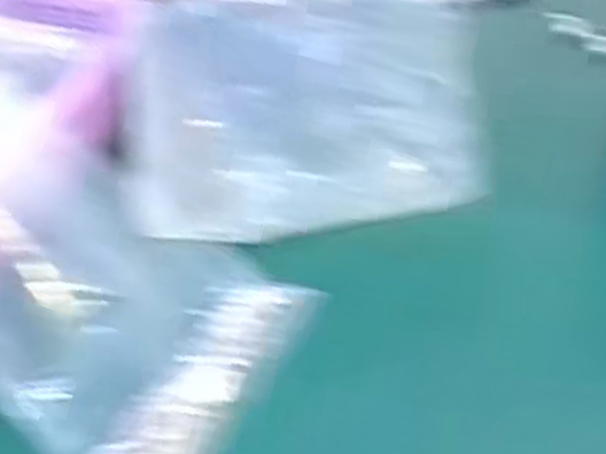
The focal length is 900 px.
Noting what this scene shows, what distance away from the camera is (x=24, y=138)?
463 millimetres

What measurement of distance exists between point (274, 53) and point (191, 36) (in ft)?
0.148

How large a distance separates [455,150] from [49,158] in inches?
8.41

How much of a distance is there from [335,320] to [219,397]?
0.108m

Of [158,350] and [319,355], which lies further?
[319,355]

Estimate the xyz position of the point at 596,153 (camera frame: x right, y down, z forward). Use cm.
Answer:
(16.1, -4.1, 49.3)

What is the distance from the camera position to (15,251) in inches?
15.84

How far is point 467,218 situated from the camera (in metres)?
0.500

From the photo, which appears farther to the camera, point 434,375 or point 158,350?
point 434,375

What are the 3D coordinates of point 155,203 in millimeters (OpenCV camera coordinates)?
(-72, -11, 440)

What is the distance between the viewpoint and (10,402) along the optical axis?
1.246 feet

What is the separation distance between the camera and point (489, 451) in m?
0.483

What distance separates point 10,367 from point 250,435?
0.454 feet

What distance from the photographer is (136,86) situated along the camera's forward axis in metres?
0.465

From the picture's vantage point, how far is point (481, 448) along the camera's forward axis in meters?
0.484

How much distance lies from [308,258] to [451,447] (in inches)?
5.02

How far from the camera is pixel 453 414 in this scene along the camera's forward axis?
0.491 m

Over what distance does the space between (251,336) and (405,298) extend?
105mm

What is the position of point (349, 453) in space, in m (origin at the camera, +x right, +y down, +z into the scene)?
(0.025, 0.121, 0.485)

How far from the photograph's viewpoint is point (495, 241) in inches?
19.66

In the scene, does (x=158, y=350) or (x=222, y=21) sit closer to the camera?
(x=158, y=350)
